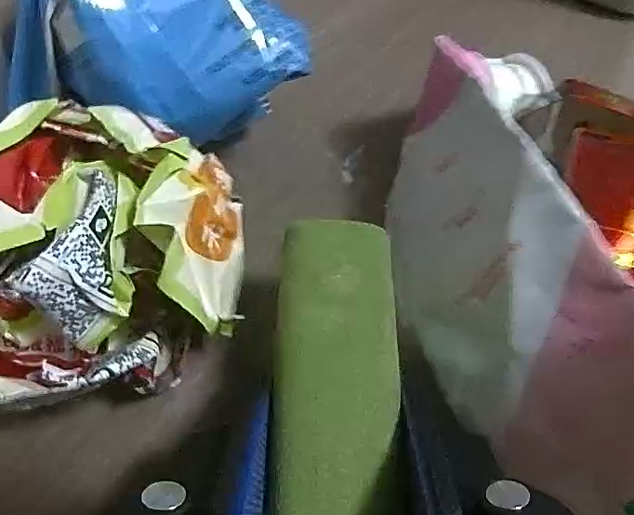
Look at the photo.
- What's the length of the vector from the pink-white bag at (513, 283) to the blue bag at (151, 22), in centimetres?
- Straight line: 11 centimetres.
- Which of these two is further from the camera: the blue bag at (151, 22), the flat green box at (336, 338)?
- The blue bag is deeper.
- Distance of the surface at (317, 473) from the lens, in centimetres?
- 9 centimetres or so.
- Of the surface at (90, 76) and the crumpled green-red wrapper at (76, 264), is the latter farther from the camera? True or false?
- False.
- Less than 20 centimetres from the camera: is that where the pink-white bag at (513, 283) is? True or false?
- True.
